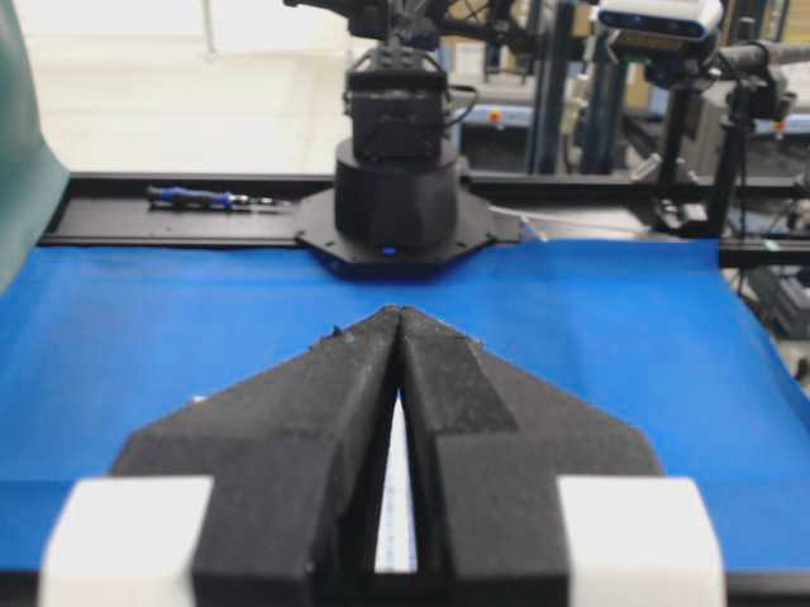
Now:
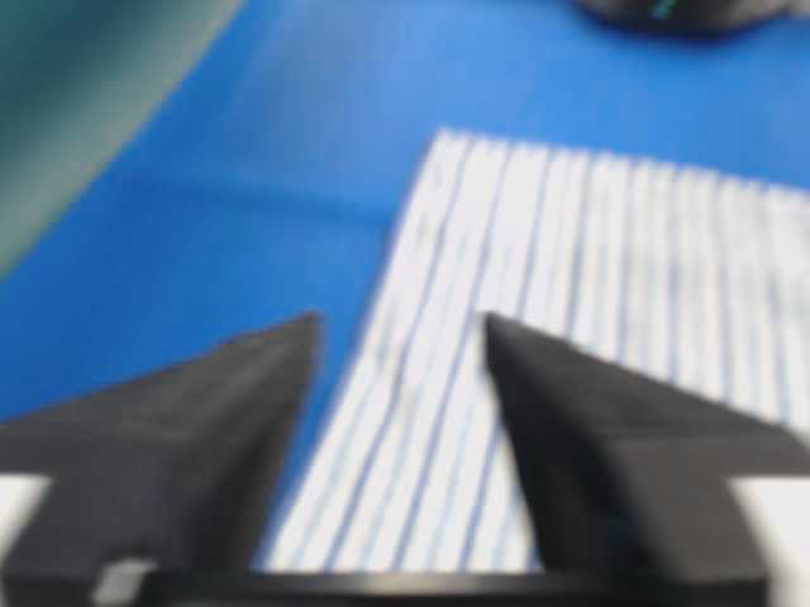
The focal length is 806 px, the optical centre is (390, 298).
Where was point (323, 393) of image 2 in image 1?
out of view
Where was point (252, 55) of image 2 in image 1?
[24, 339]
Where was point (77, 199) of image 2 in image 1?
out of view
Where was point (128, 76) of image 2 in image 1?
out of view
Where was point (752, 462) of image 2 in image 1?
on the gripper
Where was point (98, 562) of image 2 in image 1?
on the gripper
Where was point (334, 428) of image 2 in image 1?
out of view
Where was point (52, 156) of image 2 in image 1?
out of view
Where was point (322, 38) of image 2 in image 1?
[91, 316]
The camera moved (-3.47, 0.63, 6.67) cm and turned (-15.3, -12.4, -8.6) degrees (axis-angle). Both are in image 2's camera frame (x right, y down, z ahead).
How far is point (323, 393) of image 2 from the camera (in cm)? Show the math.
Same point in image 1: out of view, so can't triangulate
Estimated depth ~ 38.7 cm
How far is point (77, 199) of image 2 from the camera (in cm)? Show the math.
Same point in image 1: out of view, so can't triangulate
Estimated depth ~ 49.2 cm
